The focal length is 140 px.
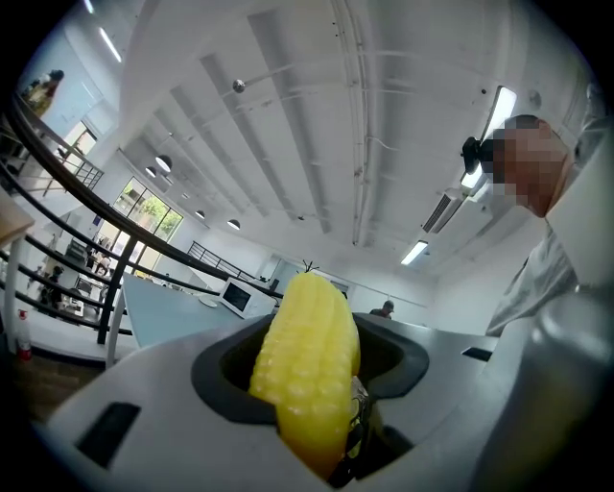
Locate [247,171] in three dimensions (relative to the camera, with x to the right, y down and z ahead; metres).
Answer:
(-1.944, -2.352, 4.188)

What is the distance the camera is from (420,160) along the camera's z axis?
172.5cm

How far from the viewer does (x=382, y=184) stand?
98.36 inches

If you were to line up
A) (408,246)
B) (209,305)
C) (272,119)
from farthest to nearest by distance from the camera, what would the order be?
(408,246)
(272,119)
(209,305)

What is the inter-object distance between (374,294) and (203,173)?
7260 millimetres

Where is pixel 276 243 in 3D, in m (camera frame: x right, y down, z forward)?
(-1.280, -0.036, 5.782)

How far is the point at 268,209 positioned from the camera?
6.083m

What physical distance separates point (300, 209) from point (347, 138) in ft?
10.303

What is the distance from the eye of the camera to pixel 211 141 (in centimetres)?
319.9

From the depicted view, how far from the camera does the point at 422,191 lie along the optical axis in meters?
2.140

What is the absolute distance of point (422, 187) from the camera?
207.5cm

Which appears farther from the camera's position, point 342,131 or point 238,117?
point 238,117

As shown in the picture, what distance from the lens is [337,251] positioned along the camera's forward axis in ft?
16.522

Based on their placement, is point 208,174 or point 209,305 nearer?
point 209,305

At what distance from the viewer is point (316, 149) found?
259.4 cm

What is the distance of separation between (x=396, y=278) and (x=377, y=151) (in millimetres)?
3786

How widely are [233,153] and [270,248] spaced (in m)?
3.628
